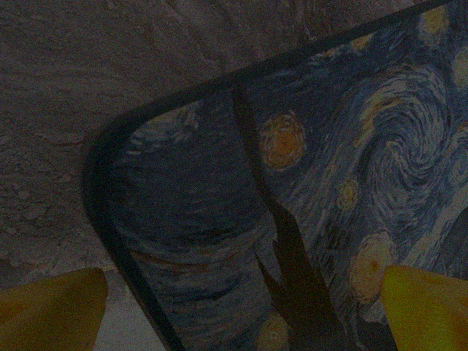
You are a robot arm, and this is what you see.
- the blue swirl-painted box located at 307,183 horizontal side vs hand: right
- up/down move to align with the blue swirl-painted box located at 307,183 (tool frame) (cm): up 4
